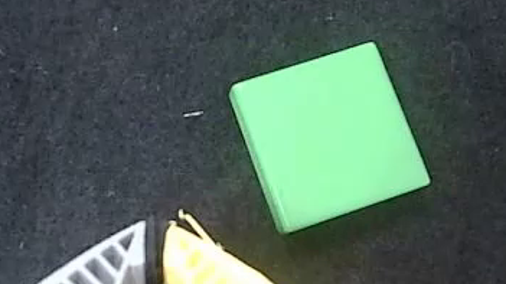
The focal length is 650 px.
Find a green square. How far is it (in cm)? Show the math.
Pixel: (329, 134)
Endpoints: (252, 162), (402, 110)
Size in the image = √((402 − 252)² + (162 − 110)²) = 159 px
Real size ≈ 3.5 cm
Depth = focal length × real size ÷ size in the image = 650 × 3.5 ÷ 159 = 14.3 cm
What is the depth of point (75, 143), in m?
0.150
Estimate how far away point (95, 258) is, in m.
0.115
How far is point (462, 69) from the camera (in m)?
0.159
